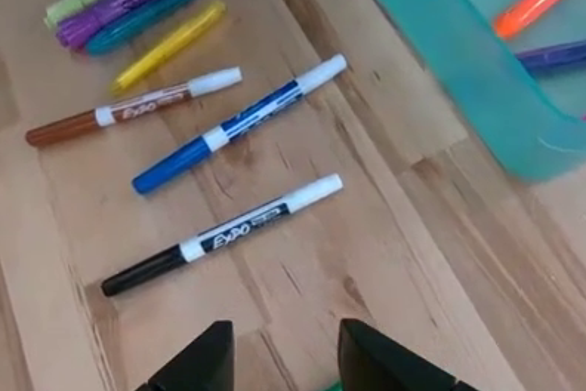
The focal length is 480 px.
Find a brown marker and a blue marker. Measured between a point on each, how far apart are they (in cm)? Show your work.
Brown marker: at (77, 125), depth ≈ 28.6 cm
Blue marker: at (281, 99), depth ≈ 26.2 cm
Offset in the image plane ≈ 12.0 cm
Depth offset = 28.6 − 26.2 = 2.4 cm
Total distance = √(offset in the image plane² + depth offset²) = √(12.0² + 2.4²) = 12.2 cm
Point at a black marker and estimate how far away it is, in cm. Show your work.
Position in the image: (212, 240)
Edges: (102, 290), (340, 181)
Apparent span = √((340 − 102)² + (290 − 181)²) = 262 px
True span ≈ 13.6 cm
Distance = focal length × true span ÷ apparent span = 480 × 13.6 ÷ 262 = 24.9 cm
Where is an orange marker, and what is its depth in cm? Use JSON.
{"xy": [524, 12], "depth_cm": 24.9}
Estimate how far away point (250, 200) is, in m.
0.26
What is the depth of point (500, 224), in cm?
23.0
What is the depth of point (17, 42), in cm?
32.5
